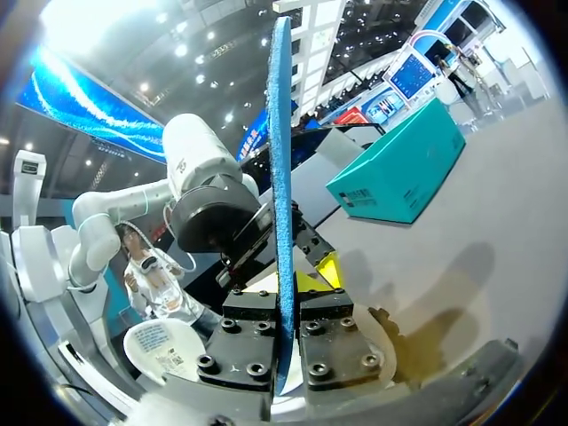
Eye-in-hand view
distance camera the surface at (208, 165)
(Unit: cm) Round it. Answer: 22cm
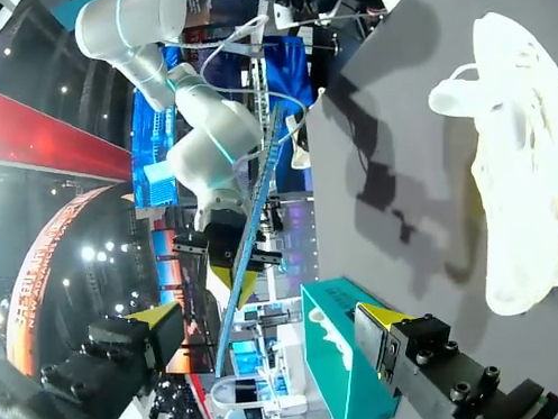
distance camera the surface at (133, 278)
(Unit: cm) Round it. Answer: 539cm
